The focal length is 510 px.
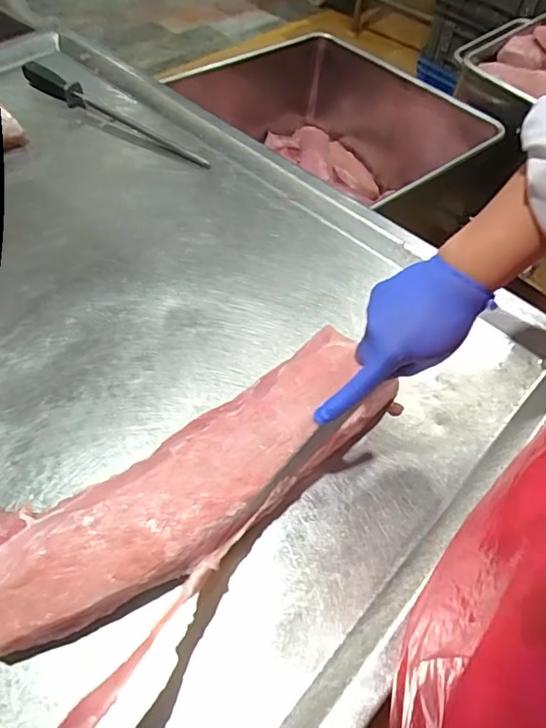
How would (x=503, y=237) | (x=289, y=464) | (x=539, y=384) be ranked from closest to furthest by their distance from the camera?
(x=503, y=237) < (x=289, y=464) < (x=539, y=384)

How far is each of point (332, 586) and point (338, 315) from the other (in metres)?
0.33

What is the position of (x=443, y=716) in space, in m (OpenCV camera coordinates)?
(0.090, 0.185, 0.268)

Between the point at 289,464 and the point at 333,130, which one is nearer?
the point at 289,464

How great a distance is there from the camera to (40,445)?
539 mm

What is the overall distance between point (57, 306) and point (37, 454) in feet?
0.67

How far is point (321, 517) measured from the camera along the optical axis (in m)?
0.51

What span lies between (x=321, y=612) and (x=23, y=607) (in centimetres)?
25.0

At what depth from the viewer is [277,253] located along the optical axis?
714 mm

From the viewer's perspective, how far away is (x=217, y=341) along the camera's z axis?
63.2 cm

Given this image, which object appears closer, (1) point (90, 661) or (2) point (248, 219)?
(1) point (90, 661)

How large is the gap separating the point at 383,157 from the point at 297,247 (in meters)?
1.03

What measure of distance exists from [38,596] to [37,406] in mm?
222

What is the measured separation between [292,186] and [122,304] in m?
0.32

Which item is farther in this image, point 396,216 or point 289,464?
point 396,216

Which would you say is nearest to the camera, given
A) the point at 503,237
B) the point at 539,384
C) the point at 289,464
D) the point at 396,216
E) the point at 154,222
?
the point at 503,237

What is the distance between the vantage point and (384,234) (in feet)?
2.37

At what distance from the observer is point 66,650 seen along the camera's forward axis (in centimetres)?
43.9

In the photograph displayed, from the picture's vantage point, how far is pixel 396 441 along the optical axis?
1.844 feet

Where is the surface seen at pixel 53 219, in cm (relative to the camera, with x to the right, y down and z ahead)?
(-31.0, -20.4, 71.9)

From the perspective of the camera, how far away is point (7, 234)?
686 millimetres

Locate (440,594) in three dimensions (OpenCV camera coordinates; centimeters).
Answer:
(11.1, 15.3, 33.7)

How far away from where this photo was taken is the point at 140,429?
554 millimetres
